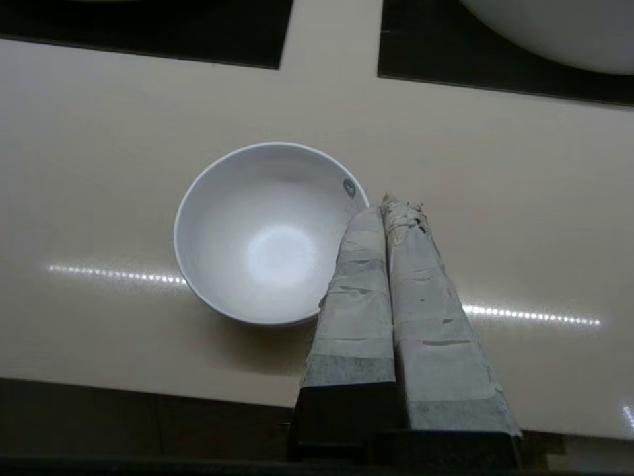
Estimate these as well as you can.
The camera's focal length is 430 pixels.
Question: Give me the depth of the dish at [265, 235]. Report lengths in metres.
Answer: 0.293 m

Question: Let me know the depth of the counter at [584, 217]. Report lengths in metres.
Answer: 0.315 m

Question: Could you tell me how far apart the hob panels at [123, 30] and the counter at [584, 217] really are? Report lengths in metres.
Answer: 0.413 m

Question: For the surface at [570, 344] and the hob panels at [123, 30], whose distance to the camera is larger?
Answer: the hob panels at [123, 30]

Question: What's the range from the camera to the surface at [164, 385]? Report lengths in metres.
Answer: 0.268 m

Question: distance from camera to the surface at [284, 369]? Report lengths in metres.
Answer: 0.273 m

